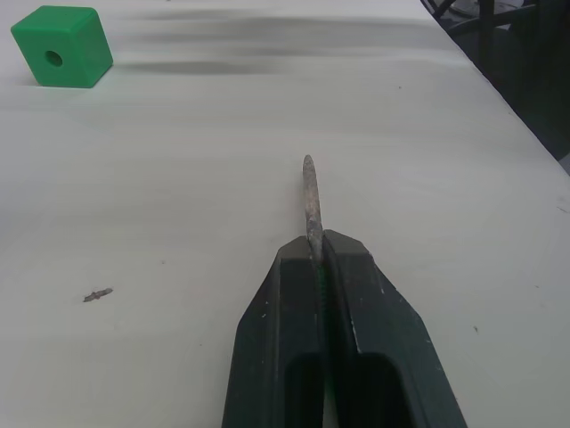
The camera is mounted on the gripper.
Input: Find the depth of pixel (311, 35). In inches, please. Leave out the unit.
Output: 9.2
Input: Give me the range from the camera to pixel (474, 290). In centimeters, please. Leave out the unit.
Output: 9.9
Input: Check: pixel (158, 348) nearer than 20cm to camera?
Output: Yep.
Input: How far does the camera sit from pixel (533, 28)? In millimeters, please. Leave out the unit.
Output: 802
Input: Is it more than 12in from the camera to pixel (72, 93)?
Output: Nope.
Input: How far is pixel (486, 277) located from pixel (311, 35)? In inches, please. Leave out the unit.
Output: 7.7
